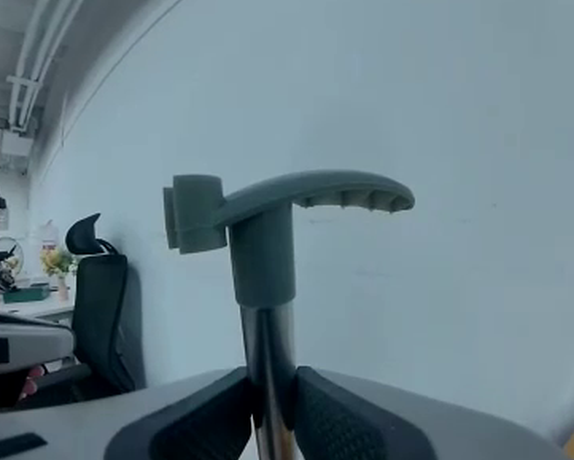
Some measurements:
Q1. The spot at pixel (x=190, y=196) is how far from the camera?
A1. 0.074 m

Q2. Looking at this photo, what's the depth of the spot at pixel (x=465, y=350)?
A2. 0.324 m

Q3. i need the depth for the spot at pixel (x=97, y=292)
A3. 0.824 m

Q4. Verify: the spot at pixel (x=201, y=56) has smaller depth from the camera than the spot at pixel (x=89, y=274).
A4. yep

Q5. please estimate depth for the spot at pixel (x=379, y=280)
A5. 0.410 m

